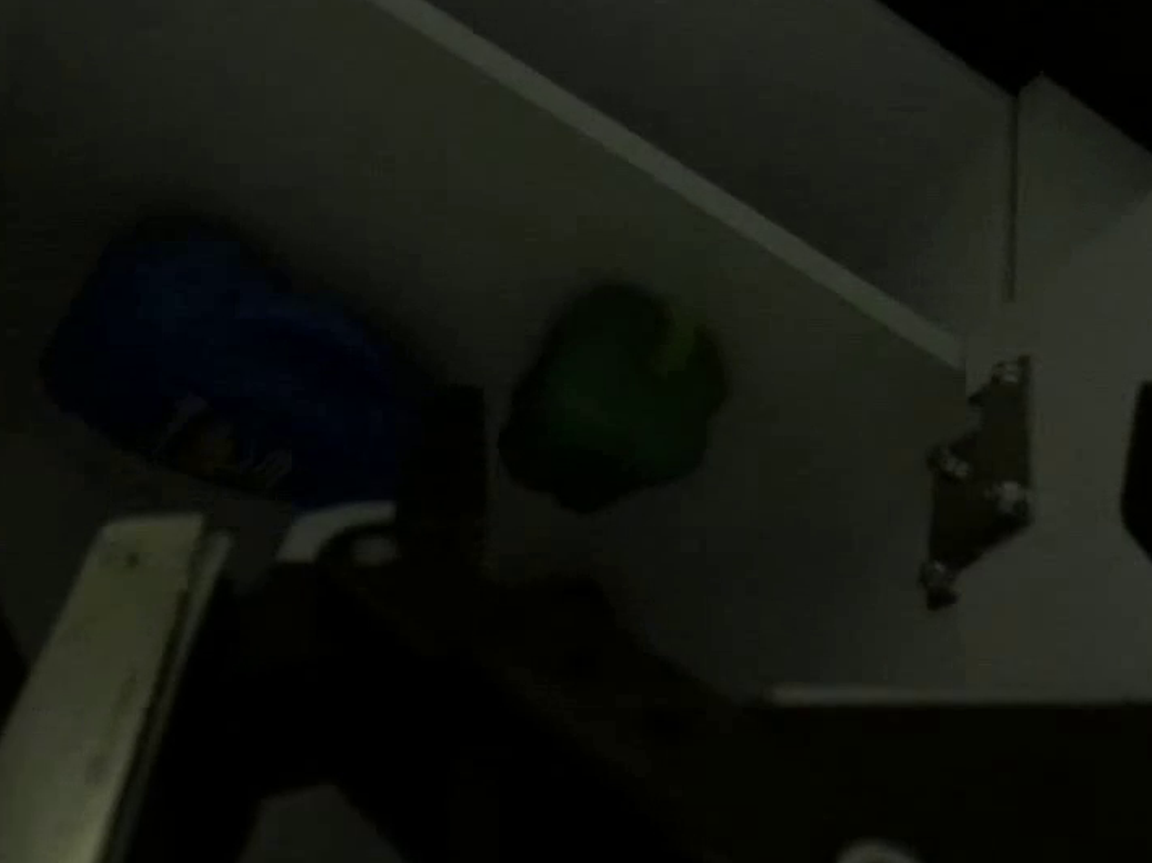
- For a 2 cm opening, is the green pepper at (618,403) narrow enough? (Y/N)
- N.
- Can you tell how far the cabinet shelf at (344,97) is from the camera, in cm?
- 27.0 cm.
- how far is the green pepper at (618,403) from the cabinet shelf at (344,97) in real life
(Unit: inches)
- 3.8 in.
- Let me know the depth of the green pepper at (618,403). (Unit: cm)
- 28.5 cm.
